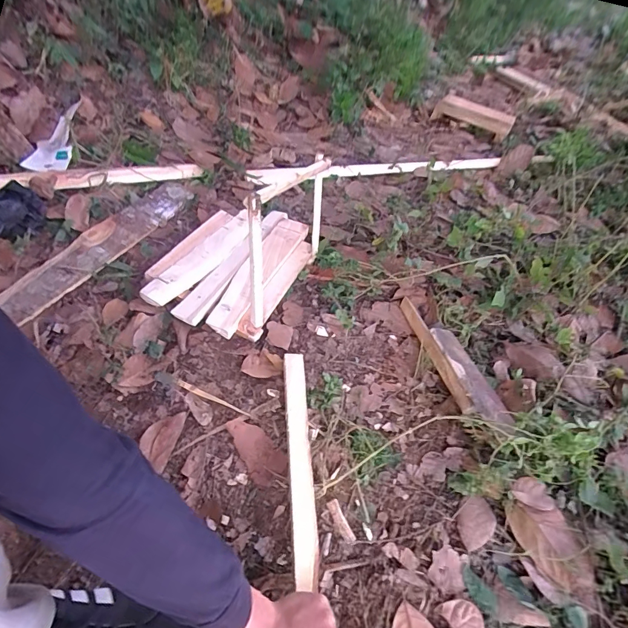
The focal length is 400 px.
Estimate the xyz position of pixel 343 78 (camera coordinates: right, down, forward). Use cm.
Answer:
(10.6, -85.0, 144.7)

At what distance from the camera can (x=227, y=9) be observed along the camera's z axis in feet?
4.419

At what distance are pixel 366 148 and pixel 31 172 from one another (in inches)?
37.82

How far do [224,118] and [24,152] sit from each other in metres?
0.577

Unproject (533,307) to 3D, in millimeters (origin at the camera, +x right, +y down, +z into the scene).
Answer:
(460, -15, 840)

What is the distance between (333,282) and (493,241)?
16.27 inches

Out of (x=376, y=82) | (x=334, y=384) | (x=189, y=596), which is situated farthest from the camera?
(x=376, y=82)

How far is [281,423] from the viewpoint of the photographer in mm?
663

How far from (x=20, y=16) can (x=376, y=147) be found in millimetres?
1052

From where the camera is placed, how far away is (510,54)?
1.593 meters

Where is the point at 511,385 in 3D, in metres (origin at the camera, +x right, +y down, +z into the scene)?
(0.349, 0.125, 0.706)

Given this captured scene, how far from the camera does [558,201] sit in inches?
45.68

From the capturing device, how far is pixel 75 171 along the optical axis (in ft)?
3.075

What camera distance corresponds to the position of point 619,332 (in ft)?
2.784

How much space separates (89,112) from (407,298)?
3.211 feet

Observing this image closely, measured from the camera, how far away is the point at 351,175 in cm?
117.4

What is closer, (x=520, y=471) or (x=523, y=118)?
(x=520, y=471)

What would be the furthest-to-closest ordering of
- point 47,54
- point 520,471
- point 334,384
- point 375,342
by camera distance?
point 47,54 → point 375,342 → point 334,384 → point 520,471

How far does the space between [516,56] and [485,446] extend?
65.27 inches

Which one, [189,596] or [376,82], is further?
[376,82]

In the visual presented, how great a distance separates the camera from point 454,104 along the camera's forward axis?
1.500 metres

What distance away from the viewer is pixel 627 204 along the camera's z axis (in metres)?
1.116

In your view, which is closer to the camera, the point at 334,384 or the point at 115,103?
the point at 334,384
